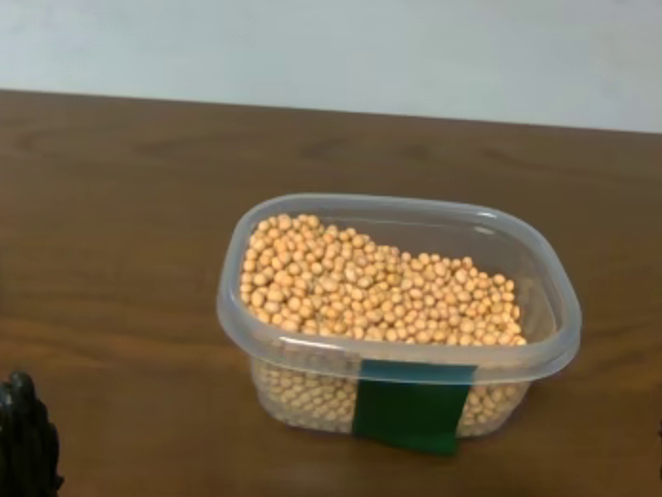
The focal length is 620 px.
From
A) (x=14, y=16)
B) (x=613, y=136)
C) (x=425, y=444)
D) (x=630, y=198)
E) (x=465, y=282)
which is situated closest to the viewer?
(x=425, y=444)

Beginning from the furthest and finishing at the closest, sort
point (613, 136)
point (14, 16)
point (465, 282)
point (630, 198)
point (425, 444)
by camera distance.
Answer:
point (613, 136) > point (14, 16) > point (630, 198) > point (465, 282) > point (425, 444)

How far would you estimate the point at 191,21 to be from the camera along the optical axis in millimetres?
553

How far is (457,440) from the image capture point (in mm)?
301

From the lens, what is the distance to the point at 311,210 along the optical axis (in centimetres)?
32.3

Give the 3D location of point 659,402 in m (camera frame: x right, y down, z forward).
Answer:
(0.175, 0.082, 0.330)

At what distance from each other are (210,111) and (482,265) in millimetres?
353

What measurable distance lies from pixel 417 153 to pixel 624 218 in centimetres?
17.9

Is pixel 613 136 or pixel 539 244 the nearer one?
pixel 539 244

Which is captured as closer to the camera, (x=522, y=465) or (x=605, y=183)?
(x=522, y=465)

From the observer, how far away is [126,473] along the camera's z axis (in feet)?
0.90

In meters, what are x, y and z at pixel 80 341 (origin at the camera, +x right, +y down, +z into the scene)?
(-0.134, 0.049, 0.335)

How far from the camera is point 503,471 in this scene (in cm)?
28.9

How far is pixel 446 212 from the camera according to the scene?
1.083ft

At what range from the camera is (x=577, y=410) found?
322 millimetres

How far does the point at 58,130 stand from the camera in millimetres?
533

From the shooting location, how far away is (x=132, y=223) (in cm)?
42.9

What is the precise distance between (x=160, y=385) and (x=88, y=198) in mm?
193

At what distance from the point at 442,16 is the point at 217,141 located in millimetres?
233

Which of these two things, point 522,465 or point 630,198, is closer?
point 522,465

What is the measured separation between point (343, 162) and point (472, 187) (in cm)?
11.0

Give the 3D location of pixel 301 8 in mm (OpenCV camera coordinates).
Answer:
(-27, -217, 546)

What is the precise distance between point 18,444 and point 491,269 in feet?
0.89
